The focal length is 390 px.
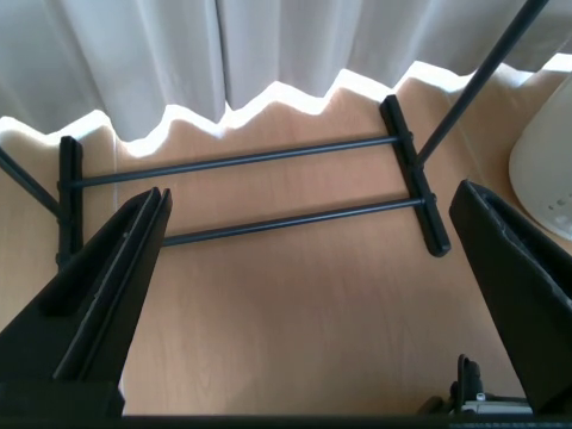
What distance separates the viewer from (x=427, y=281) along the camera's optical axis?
31.76 inches

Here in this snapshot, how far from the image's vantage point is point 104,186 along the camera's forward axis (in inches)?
33.47

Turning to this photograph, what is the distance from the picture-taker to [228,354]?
0.728 metres

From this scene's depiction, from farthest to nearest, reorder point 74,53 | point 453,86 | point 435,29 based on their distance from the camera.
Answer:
point 453,86
point 435,29
point 74,53

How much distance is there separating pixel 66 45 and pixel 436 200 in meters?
0.814

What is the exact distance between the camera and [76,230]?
0.787 metres

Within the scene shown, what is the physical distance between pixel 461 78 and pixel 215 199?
71.1 centimetres

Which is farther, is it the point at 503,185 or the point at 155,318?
the point at 503,185

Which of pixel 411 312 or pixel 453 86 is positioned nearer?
pixel 411 312

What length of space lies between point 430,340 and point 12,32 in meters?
0.939

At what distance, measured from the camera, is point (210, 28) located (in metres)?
0.688

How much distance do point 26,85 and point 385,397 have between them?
91.2 centimetres

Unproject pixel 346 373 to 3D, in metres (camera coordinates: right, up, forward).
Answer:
(0.112, -0.298, 0.726)

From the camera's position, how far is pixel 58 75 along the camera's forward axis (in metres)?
0.759

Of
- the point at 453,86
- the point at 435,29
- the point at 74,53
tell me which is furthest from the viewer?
the point at 453,86

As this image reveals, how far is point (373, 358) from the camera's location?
2.432 ft

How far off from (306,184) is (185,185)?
0.892 feet

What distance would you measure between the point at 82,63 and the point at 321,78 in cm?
49.5

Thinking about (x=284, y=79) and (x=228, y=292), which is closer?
(x=228, y=292)

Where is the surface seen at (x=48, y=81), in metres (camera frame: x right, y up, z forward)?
(-0.474, 0.265, 0.761)

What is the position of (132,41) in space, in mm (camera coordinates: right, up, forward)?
(-284, 322, 713)

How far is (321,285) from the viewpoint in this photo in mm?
792

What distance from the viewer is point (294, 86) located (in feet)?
3.055
